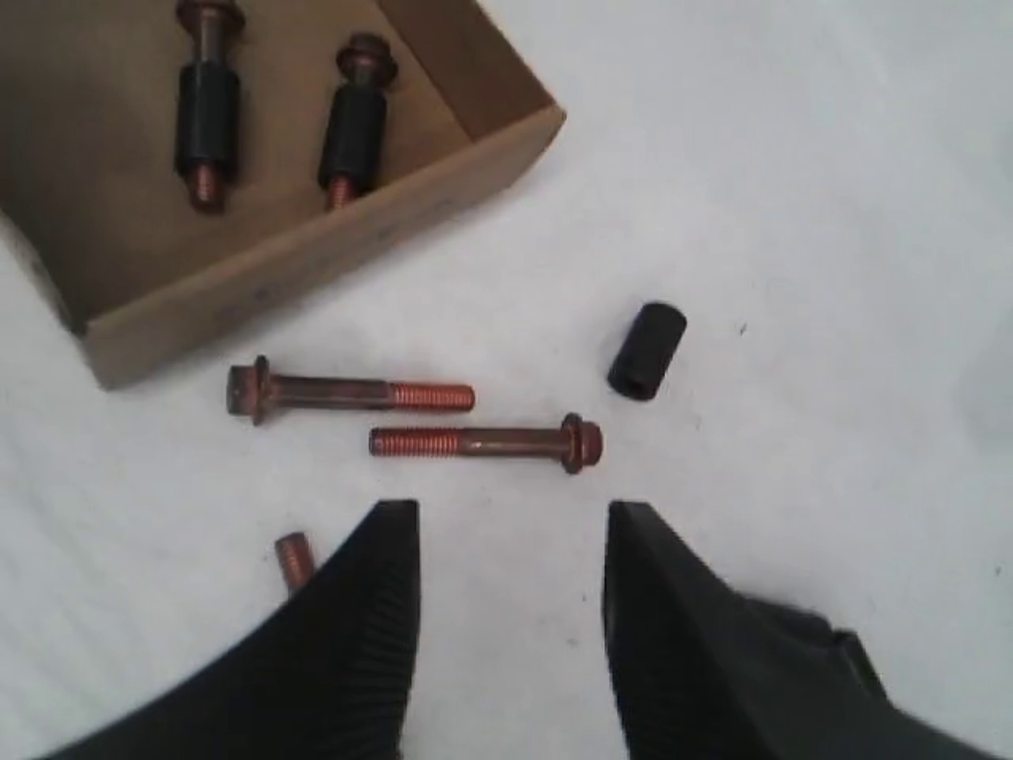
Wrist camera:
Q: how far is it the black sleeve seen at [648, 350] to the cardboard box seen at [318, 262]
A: 117 mm.
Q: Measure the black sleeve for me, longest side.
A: 36 mm.
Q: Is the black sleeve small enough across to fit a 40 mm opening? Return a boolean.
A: True
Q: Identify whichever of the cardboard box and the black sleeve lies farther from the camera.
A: The black sleeve.
